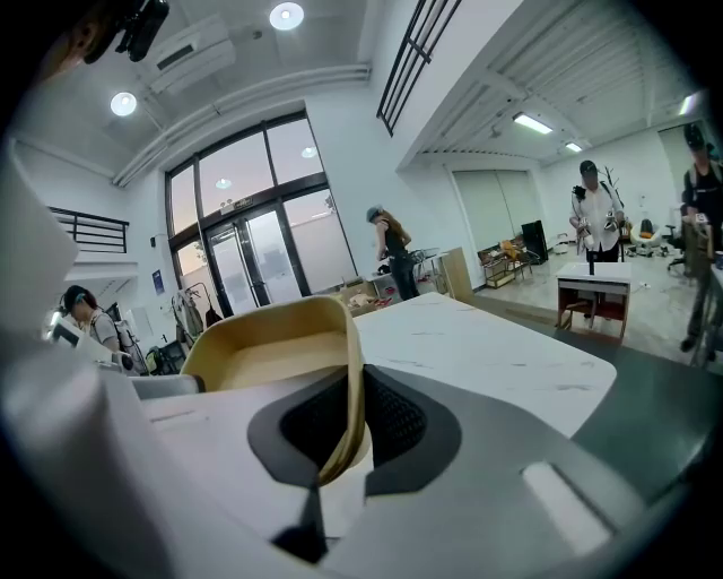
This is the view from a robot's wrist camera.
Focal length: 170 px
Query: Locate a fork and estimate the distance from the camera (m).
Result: not in this picture
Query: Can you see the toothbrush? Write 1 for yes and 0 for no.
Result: 0
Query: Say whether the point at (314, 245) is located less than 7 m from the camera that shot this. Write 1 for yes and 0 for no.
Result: 1
